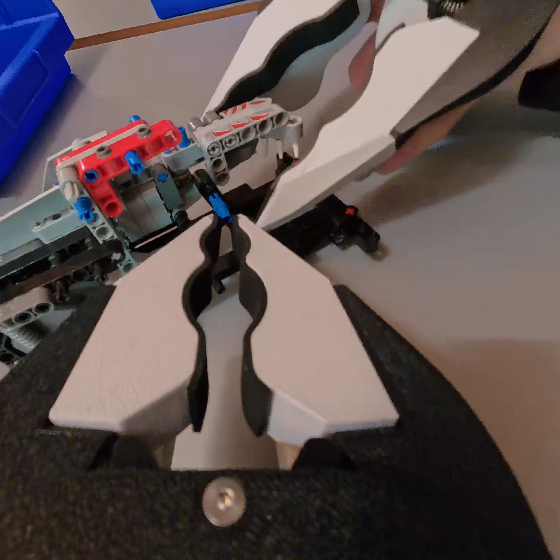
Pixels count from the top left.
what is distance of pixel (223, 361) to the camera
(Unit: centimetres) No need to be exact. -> 17 centimeters
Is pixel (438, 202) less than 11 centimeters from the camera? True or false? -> false
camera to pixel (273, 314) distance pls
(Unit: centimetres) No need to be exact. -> 9 centimeters
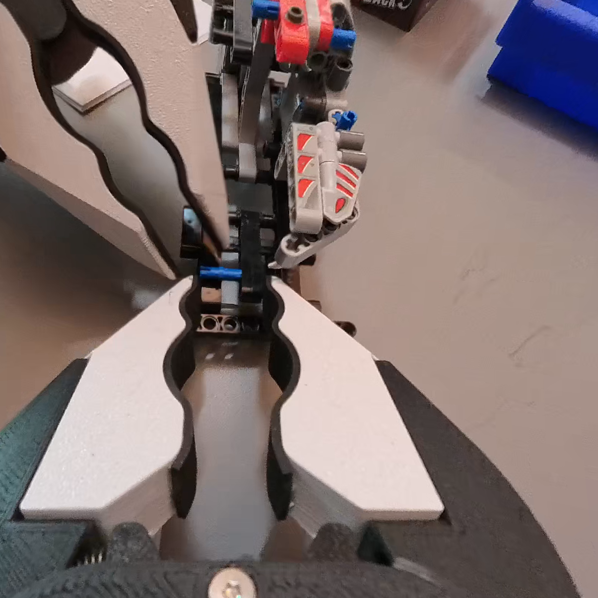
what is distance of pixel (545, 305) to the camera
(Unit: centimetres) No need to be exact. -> 22 centimeters
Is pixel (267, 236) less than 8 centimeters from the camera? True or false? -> false
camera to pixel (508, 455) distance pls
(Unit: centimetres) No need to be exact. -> 18 centimeters
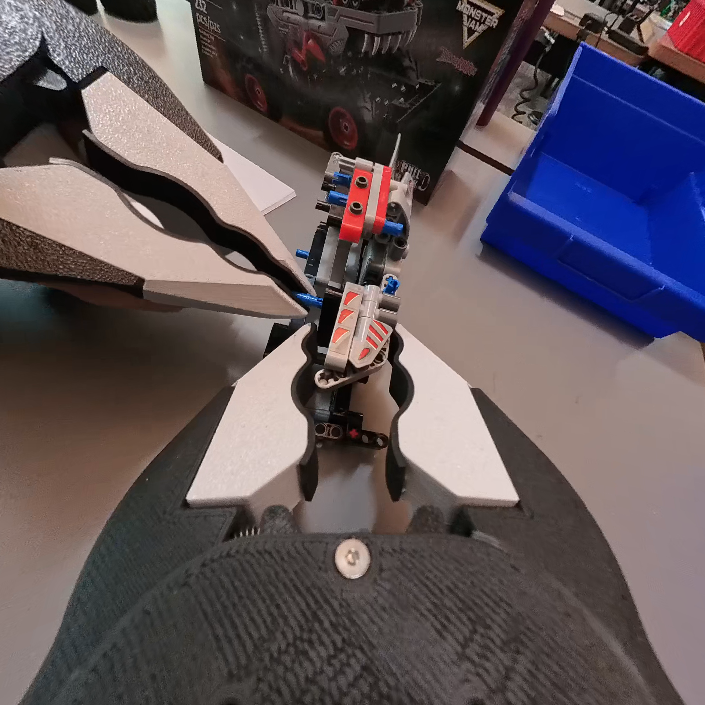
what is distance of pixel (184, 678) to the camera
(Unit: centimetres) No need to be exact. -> 4 centimeters
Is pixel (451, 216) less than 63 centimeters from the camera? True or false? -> true
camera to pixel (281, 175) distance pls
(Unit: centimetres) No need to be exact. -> 26 centimeters
